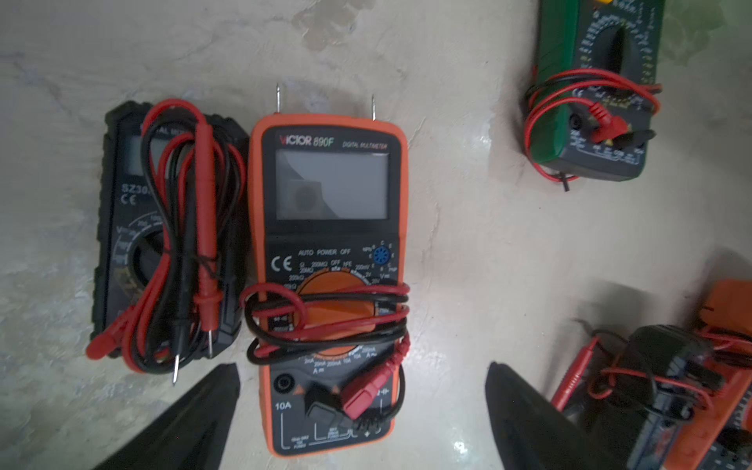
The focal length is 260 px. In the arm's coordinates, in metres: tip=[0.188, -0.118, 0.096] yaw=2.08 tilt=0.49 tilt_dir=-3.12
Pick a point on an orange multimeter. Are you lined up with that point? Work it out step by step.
Orange multimeter: pixel (329, 280)
Going straight down, the gripper lands at: (350, 338)
Gap right in the image: about -0.010 m
Gap up in the image: about 0.026 m
Image right, in the arm's axes = (cos(yaw), sin(yaw)) = (cos(2.08), sin(2.08)) = (-0.487, 0.873)
Image up, in the arm's axes = (-sin(yaw), cos(yaw)) = (-0.873, -0.487)
Move = gap right * image right + gap up * image up = -0.010 * (-0.487, 0.873) + 0.026 * (-0.873, -0.487) = (-0.018, -0.021) m
Target = tip + move = (0.188, -0.118) + (-0.018, -0.021) = (0.170, -0.139) m
Length of the move = sqrt((-0.018)^2 + (-0.021)^2) = 0.028 m
Lined up (within 0.02 m)? 0.028 >= 0.02, so no
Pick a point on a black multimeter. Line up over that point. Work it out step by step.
Black multimeter: pixel (141, 212)
Going straight down, the gripper lands at: (350, 338)
Gap right in the image: about -0.098 m
Gap up in the image: about 0.057 m
Image right, in the arm's axes = (cos(yaw), sin(yaw)) = (cos(2.08), sin(2.08)) = (-0.487, 0.873)
Image up, in the arm's axes = (-sin(yaw), cos(yaw)) = (-0.873, -0.487)
Move = gap right * image right + gap up * image up = -0.098 * (-0.487, 0.873) + 0.057 * (-0.873, -0.487) = (-0.002, -0.113) m
Target = tip + move = (0.188, -0.118) + (-0.002, -0.113) = (0.186, -0.231) m
Length of the move = sqrt((-0.002)^2 + (-0.113)^2) = 0.113 m
Lined up already (within 0.02 m)? 0.113 >= 0.02, so no
